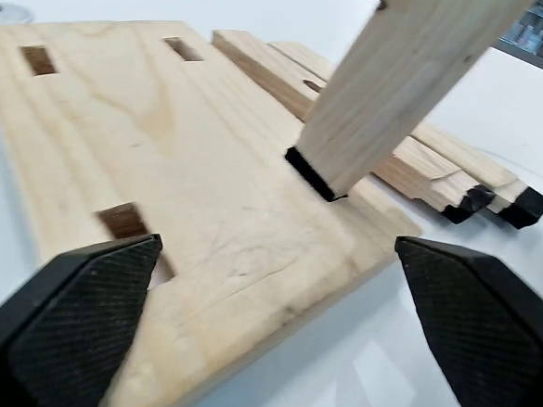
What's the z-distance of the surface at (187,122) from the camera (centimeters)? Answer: 13.7cm
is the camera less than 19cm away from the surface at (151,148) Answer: yes
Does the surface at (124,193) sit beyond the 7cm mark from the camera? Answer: yes
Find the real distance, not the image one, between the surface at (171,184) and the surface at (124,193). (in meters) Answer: 0.016m
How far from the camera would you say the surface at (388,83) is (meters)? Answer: 0.099m
